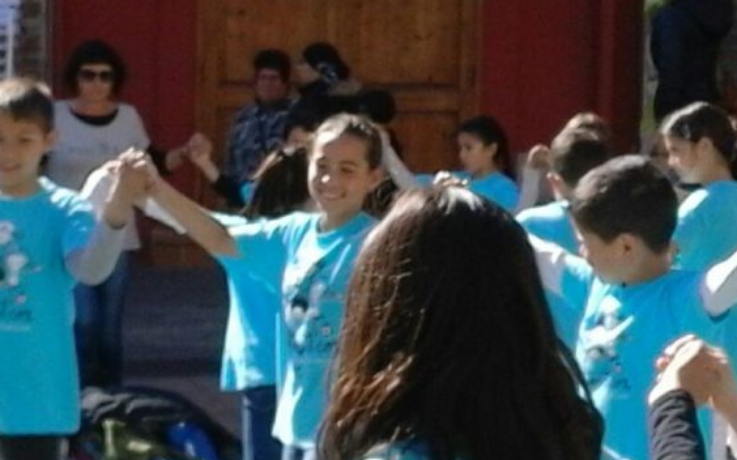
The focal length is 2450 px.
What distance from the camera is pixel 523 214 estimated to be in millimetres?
7535

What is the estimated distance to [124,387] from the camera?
10.5 meters

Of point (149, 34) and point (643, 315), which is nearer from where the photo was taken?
point (643, 315)

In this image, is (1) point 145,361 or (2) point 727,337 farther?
(1) point 145,361

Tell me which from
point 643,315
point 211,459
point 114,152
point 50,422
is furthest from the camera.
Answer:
point 114,152

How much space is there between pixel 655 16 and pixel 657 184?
869cm

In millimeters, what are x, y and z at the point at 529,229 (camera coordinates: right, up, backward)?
(475, 2, -7253)

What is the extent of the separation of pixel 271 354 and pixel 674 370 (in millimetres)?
4231

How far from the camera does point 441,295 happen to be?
3.05 m

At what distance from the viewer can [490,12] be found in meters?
17.1

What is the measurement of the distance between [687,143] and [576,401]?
4.38m

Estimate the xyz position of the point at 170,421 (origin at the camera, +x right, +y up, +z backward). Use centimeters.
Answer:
(-78, -75, -959)

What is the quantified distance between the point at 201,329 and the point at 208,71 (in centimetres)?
322

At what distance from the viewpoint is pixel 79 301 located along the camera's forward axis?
11198 mm

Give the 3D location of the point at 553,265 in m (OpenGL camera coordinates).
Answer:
(0.44, -0.09, -5.88)

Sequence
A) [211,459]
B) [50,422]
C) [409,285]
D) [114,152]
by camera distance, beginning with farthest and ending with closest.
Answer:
[114,152]
[211,459]
[50,422]
[409,285]

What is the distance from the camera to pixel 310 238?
651 centimetres

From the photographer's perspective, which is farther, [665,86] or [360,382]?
[665,86]

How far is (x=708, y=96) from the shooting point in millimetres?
13649

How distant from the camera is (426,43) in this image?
17116 millimetres

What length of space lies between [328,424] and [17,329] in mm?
3509

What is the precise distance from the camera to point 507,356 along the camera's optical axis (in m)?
3.05

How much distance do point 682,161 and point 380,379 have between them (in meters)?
4.53
